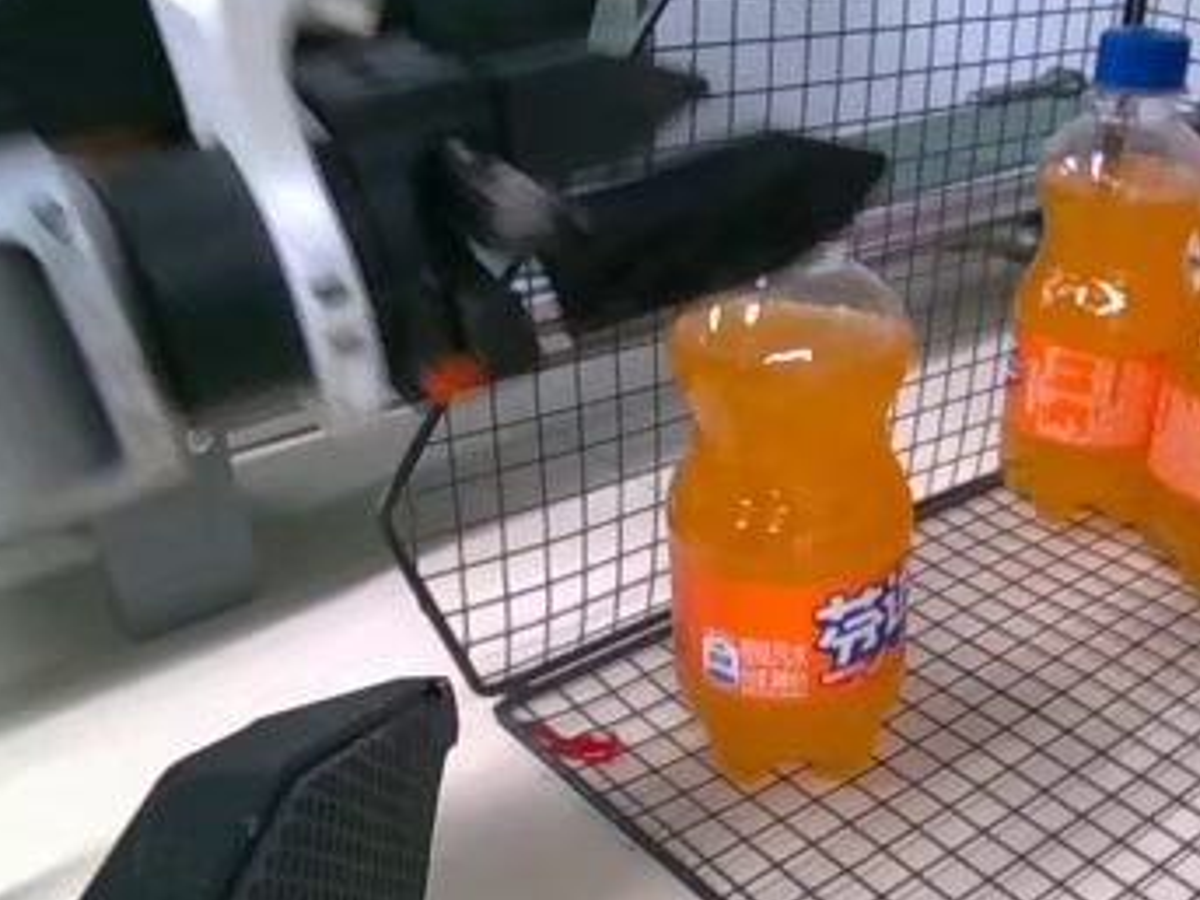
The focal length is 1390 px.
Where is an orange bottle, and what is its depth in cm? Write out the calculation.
Position in the image: (792, 499)
Edge pixels: (669, 513), (911, 513)
Size in pixels = 911 - 669 = 242 px
Actual size ≈ 5.7 cm
Depth = focal length * actual size / size in pixels = 1390 * 5.7 / 242 = 32.7 cm
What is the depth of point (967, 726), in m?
0.391
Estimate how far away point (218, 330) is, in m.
0.219
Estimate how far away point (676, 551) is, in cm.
33.9
